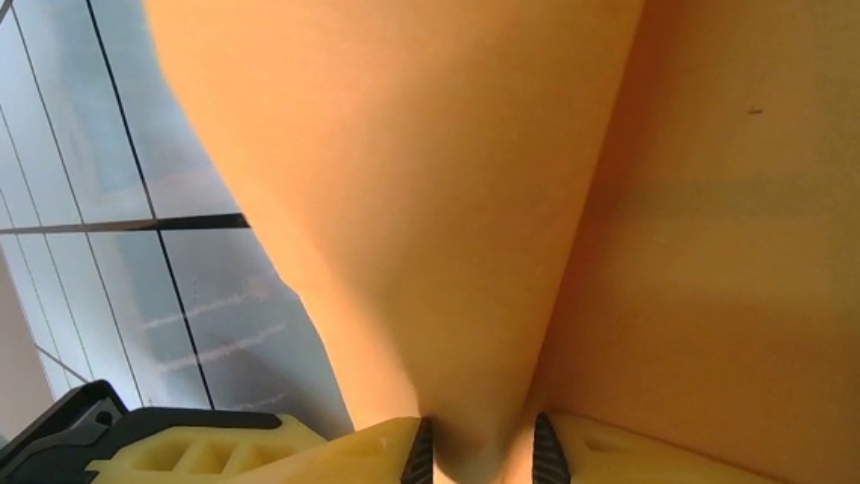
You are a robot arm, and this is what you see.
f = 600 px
How far is it from the fingertips to the paper at [444, 83]?
=> 5.6 centimetres
